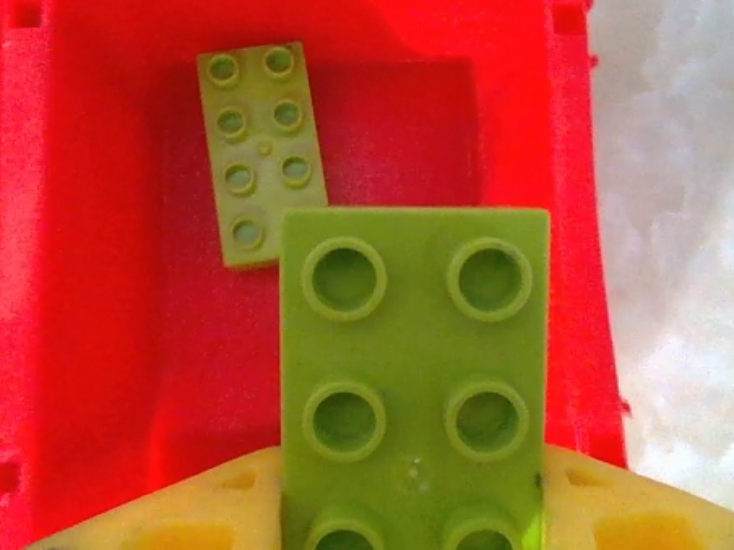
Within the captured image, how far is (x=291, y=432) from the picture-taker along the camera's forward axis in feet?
0.25

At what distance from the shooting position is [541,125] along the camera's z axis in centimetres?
13.7

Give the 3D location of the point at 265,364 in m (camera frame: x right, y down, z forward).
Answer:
(-0.031, 0.027, 0.196)

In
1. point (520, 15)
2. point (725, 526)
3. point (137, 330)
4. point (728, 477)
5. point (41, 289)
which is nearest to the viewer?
point (725, 526)

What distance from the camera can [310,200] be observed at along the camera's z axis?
0.18m

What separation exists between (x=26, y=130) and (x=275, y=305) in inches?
3.59

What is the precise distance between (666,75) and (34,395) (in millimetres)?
211

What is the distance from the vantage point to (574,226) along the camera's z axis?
5.03 inches

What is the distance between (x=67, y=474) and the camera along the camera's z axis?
13.1 centimetres

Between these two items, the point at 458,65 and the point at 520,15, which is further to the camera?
the point at 458,65

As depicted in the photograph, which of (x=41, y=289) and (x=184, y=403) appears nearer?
(x=41, y=289)

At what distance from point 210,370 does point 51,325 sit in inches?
2.90

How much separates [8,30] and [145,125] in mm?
59

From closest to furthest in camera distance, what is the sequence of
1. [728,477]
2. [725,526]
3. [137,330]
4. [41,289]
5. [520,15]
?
[725,526], [41,289], [520,15], [137,330], [728,477]

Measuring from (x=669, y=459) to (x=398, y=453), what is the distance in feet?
0.52

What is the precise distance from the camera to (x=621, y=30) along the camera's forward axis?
21.5 centimetres

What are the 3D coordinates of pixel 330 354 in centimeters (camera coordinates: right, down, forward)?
(-0.4, 0.9, 7.6)

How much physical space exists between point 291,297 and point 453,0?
0.12m

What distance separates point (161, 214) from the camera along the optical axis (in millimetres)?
195

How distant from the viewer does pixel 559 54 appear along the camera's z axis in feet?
0.43

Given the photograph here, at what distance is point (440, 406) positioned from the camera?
0.08m

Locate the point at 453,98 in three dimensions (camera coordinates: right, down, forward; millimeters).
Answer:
(28, -58, 206)

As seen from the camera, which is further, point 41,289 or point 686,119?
point 686,119
